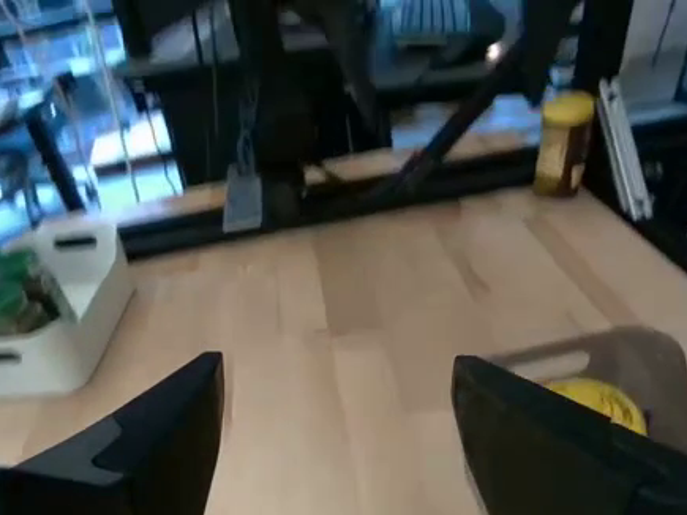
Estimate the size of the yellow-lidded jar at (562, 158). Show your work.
Physical size ≈ 11.1 cm
Edges: (559, 195), (570, 93)
Apparent size = √((570 − 559)² + (195 − 93)²) = 103 px
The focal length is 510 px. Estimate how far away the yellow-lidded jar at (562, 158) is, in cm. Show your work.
Distance from the camera = focal length × physical size ÷ apparent size = 510 × 11.1 ÷ 103 = 55.0 cm
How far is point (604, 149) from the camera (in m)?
0.578
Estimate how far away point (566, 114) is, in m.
0.540
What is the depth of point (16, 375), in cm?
47.3
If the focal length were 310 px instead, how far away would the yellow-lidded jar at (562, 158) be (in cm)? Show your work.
Distance from the camera = focal length × physical size ÷ apparent size = 310 × 11.1 ÷ 103 = 33.4 cm
